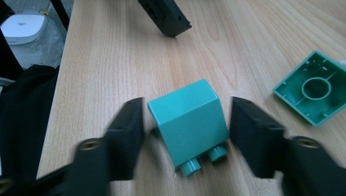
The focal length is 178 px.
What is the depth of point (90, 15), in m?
0.17
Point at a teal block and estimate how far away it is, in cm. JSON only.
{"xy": [185, 110], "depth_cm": 8.0}
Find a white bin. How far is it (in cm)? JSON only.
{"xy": [24, 28], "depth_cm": 74.4}
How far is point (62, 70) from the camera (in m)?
0.13
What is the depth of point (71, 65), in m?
0.14
